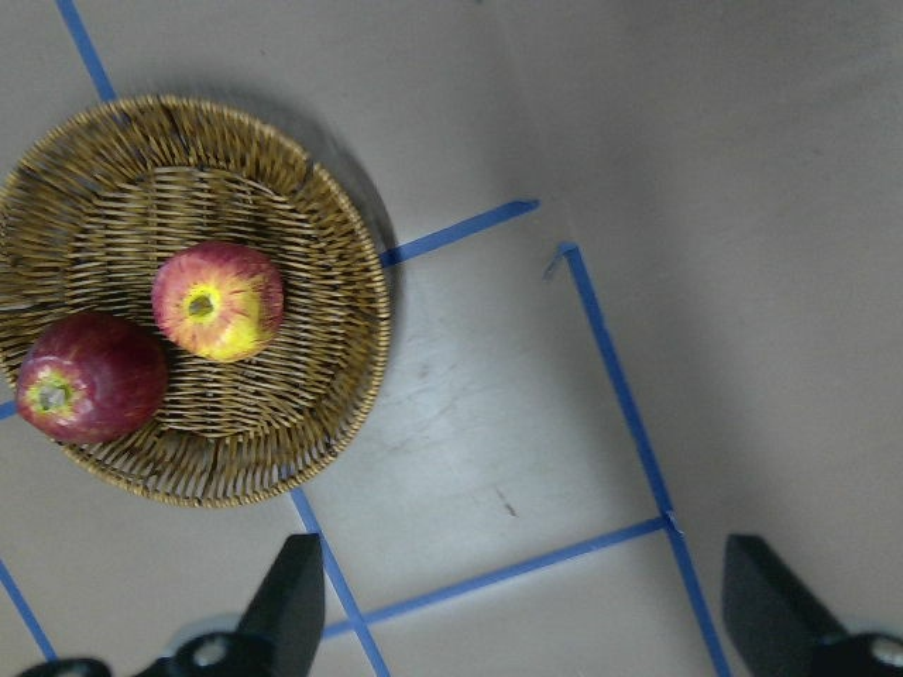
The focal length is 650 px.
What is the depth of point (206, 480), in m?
0.43
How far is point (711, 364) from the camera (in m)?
0.43
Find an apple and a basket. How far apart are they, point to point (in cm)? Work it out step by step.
Apple: at (95, 374), depth ≈ 36.5 cm
Basket: at (146, 177), depth ≈ 40.4 cm
Difference in the image plane ≈ 12.1 cm
Depth difference = 40.4 - 36.5 = 3.9 cm
Total distance = √(difference in the image plane² + depth difference²) = √(12.1² + 3.9²) = 12.7 cm
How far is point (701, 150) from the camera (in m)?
0.40
